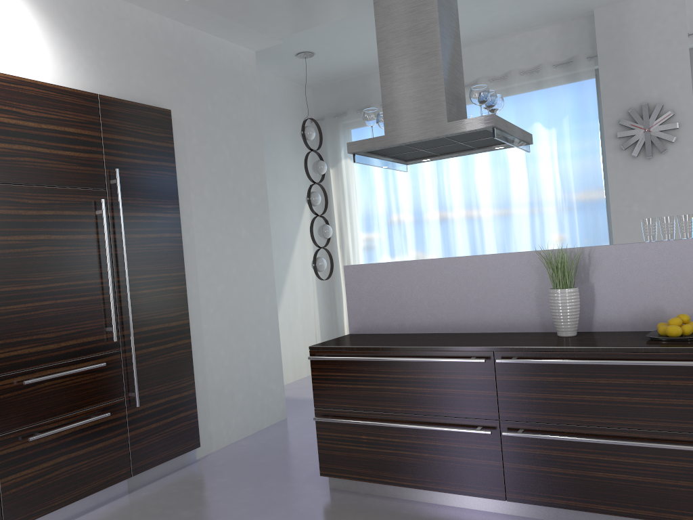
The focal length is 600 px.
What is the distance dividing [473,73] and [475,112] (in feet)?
1.40

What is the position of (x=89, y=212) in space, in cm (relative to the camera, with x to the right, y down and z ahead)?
(-155, -29, 362)

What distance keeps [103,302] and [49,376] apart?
1.84 feet

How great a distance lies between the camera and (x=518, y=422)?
2.90 metres

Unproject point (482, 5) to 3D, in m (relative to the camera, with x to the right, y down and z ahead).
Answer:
(1.22, -2.29, 5.38)

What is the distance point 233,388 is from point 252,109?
233 centimetres

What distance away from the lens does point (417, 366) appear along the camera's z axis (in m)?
3.16

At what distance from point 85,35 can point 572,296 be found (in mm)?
3282

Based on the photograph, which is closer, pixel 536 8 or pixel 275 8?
pixel 275 8

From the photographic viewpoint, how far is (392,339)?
349 cm

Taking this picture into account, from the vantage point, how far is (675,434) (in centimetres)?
256

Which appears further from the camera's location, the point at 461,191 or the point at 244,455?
the point at 461,191

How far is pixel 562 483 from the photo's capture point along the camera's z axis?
2810 millimetres

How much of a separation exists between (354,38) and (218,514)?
4519 mm

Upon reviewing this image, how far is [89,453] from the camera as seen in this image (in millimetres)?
3508

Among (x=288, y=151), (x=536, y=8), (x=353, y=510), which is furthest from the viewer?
(x=288, y=151)

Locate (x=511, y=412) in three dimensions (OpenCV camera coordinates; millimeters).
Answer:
(804, 738, 2915)

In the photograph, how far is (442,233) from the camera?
21.8 feet

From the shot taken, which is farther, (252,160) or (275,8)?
(252,160)

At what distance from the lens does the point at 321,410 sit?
11.4 ft

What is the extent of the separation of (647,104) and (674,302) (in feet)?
10.6

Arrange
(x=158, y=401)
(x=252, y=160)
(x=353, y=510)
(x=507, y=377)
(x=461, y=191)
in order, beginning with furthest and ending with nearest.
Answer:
(x=461, y=191) → (x=252, y=160) → (x=158, y=401) → (x=353, y=510) → (x=507, y=377)

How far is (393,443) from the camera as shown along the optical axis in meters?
3.26
